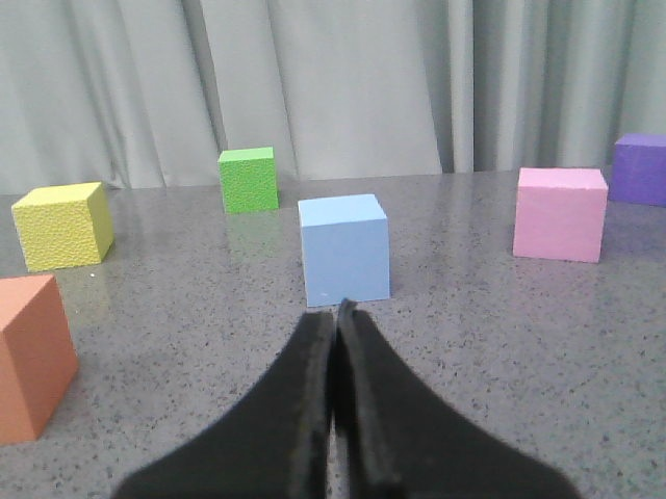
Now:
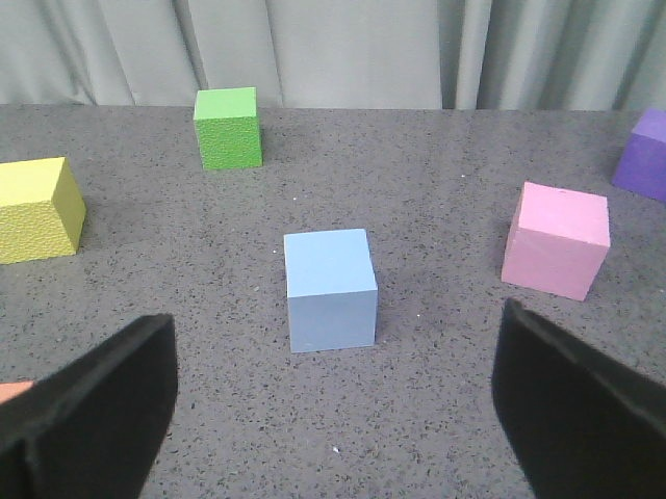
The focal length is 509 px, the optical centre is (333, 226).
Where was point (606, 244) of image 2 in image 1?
[604, 190]
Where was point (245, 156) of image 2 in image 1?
[263, 198]
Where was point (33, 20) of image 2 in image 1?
[86, 114]
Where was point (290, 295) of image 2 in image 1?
[304, 226]
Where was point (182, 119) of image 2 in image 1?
[207, 191]
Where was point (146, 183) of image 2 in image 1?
[171, 223]
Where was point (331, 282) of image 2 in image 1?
[343, 218]
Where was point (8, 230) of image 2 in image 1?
[42, 231]
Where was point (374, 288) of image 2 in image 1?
[384, 219]
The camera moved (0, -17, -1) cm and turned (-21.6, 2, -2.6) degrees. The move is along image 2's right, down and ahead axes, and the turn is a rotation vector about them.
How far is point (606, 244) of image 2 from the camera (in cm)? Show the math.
Match in image 1: (604, 190)
Lens distortion: small
Corrected for the turn = (604, 190) rotated by (21.6, -2, 2.6) degrees = (613, -2)
Parallax in y = -2 - 244 = -246 px
Pixels from centre = -2 - 226 = -228 px
Depth = (focal length * move down - pixels from centre * move ahead) / parallax = (509 * (-17) - (-228) * (-1)) / (-246) = (-8653 - 228) / (-246) = -8881 / (-246) = 36.1 cm
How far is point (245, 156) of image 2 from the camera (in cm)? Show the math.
Match in image 1: (263, 198)
Lens distortion: small
Corrected for the turn = (263, 198) rotated by (21.6, -2, 2.6) degrees = (243, -14)
Parallax in y = -14 - 156 = -170 px
Pixels from centre = -14 - 226 = -240 px
Depth = (focal length * move down - pixels from centre * move ahead) / parallax = (509 * (-17) - (-240) * (-1)) / (-170) = (-8653 - 240) / (-170) = -8893 / (-170) = 52.3 cm
